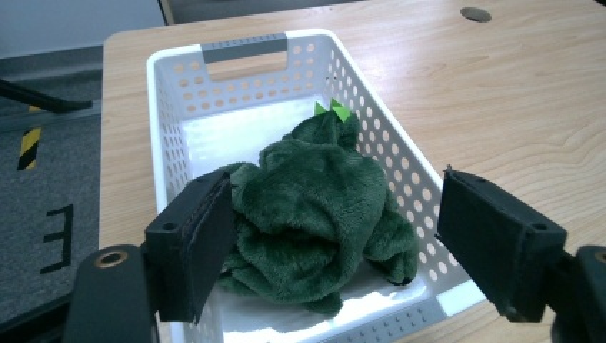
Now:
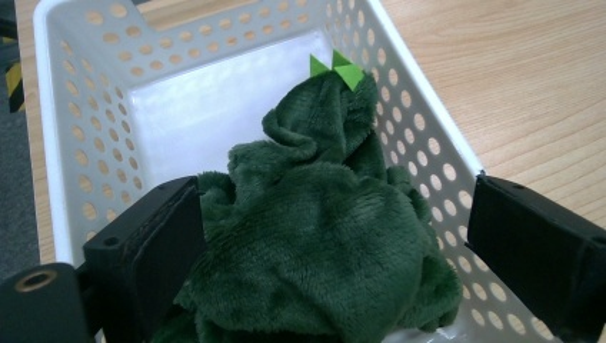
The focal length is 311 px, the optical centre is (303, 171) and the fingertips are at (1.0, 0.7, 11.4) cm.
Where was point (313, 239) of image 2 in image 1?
[322, 174]
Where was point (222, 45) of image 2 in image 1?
[252, 97]
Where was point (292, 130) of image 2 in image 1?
[303, 141]
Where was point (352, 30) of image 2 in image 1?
[343, 89]
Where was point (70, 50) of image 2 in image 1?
[160, 85]
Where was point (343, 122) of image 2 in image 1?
[337, 140]
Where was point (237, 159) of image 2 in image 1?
[268, 152]
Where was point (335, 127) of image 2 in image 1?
[332, 141]
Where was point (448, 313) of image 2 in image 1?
[408, 254]
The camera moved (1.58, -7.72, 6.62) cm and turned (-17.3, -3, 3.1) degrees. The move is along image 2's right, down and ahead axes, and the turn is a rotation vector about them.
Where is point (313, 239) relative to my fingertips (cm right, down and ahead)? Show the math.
Match in image 1: (322, 174)
Lens distortion: small
Corrected for the turn = (322, 174) rotated by (17.3, 3, -3.1) degrees = (337, 76)
Shift in y = 76 − 239 = -163 px
Pixels from centre = 76 − 171 = -95 px
Depth = (focal length × move down − pixels from centre × move ahead) ÷ shift = (311 × (-7.72) − (-95) × 6.62) ÷ (-163) = (-2400.92 − (-628.9)) ÷ (-163) = -1772.02 ÷ (-163) = 10.9 cm
Right of the camera = (x − centre x) × depth ÷ focal length = (313 − 303) × 10.9 ÷ 311 = 0.4 cm
Down from the camera = (y − centre y) × depth ÷ focal length = (239 − 171) × 10.9 ÷ 311 = 2.4 cm
From the fingertips = (right, down, depth) − fingertips = (0.4, 2.4, 10.9) − (1.0, 0.7, 11.4) = (-0.6, 1.7, -0.5) cm
Would the fingertips close on that exact spot? maybe
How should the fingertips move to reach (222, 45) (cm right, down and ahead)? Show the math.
Match in image 1: (252, 97)
Lens distortion: small
Corrected for the turn = (252, 97) rotated by (17.3, 3, -3.1) degrees = (256, -9)
Shift in y = -9 − 45 = -54 px
Pixels from centre = -9 − 171 = -180 px
Depth = (focal length × move down − pixels from centre × move ahead) ÷ shift = (311 × (-7.72) − (-180) × 6.62) ÷ (-54) = (-2400.92 − (-1191.6)) ÷ (-54) = -1209.32 ÷ (-54) = 22.4 cm
Right of the camera = (x − centre x) × depth ÷ focal length = (222 − 303) × 22.4 ÷ 311 = -5.8 cm
Down from the camera = (y − centre y) × depth ÷ focal length = (45 − 171) × 22.4 ÷ 311 = -9.1 cm
From the fingertips = (right, down, depth) − fingertips = (-5.8, -9.1, 22.4) − (1.0, 0.7, 11.4) = (-6.8, -9.8, 11.0) cm
Would the fingertips close on that exact spot? no
